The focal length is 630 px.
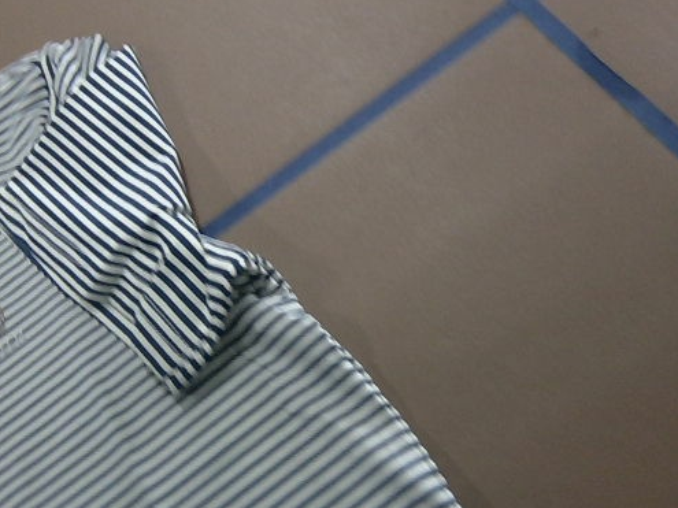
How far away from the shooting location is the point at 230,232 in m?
0.311

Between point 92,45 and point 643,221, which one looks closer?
point 643,221

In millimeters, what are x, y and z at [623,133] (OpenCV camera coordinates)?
(123, -52, 280)

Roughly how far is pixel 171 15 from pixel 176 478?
0.257 m

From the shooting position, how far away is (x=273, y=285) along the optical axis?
0.282m

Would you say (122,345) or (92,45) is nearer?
(122,345)

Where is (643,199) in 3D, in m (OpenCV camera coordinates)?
(0.127, -0.023, 0.268)

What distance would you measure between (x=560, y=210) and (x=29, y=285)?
26.5 centimetres

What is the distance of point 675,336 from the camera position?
0.247 m

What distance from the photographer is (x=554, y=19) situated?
0.307 meters

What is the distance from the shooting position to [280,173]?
0.315 m

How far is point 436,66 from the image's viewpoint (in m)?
0.315

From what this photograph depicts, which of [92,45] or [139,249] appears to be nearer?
[139,249]

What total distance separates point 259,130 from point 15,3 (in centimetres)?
20.9

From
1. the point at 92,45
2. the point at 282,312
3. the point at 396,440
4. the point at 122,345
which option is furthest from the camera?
the point at 92,45

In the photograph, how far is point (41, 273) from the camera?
1.073 ft

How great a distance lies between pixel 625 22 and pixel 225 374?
243 millimetres

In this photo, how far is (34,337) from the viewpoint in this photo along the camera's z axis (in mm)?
315

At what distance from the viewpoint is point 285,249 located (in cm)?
30.0

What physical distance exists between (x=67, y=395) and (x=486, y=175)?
0.222 meters

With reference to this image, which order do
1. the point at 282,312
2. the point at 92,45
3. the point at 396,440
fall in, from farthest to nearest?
the point at 92,45
the point at 282,312
the point at 396,440

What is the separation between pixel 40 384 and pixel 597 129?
286 mm

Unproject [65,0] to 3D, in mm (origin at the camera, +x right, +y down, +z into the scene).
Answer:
(-171, -158, 396)
